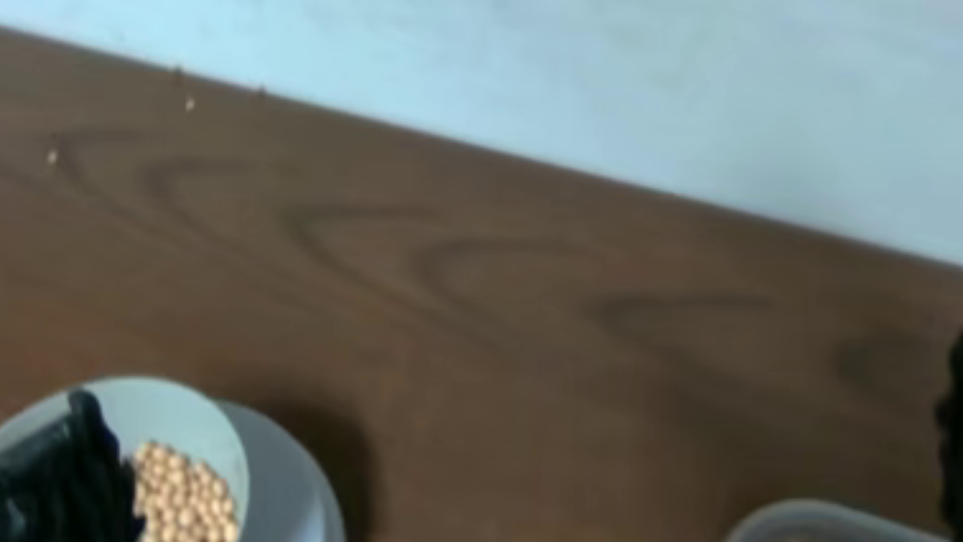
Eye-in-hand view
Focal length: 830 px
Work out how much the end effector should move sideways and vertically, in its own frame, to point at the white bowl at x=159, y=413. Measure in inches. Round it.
left 6in, down 7in
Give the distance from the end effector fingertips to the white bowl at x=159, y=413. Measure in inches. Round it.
12in
